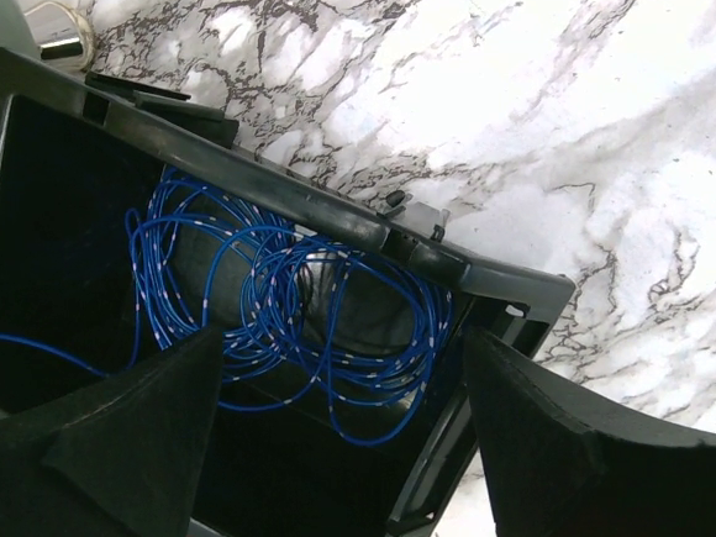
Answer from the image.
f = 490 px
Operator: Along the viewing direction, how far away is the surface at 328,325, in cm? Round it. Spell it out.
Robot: Nineteen centimetres.
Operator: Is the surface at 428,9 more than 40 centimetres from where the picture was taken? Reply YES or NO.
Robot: NO.
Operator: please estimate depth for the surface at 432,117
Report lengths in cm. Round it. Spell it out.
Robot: Nineteen centimetres.
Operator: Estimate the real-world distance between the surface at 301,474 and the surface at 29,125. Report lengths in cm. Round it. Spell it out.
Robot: Fifteen centimetres.
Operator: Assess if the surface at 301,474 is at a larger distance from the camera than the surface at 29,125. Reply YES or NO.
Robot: YES.
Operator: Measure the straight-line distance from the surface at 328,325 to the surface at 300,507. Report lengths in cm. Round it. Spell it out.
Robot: Seven centimetres.
